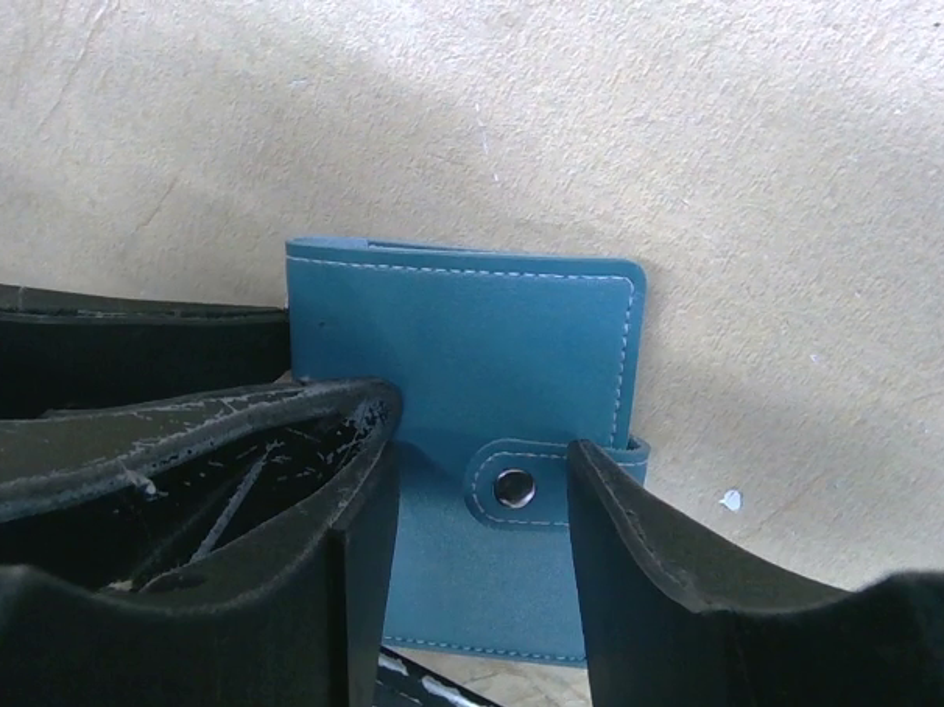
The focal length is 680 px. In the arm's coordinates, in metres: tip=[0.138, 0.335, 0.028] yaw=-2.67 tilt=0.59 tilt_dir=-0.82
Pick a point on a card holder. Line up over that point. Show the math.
Card holder: pixel (471, 335)
Where the gripper would land: (486, 445)
Offset right in the picture ≈ -0.003 m
Offset up in the picture ≈ 0.025 m
Picture right, in the arm's axes = (cos(yaw), sin(yaw)) = (cos(-2.67), sin(-2.67)) = (-0.891, -0.454)
Picture up, in the arm's axes = (-sin(yaw), cos(yaw)) = (0.454, -0.891)
Move = offset right × picture right + offset up × picture up = -0.003 × (-0.891, -0.454) + 0.025 × (0.454, -0.891) = (0.014, -0.021) m
New position = tip + move = (0.138, 0.335) + (0.014, -0.021) = (0.152, 0.314) m
Distance to move = √(0.014² + (-0.021)²) = 0.025 m
Lined up before moving (within 0.02 m)? 0.025 ≥ 0.02, so no
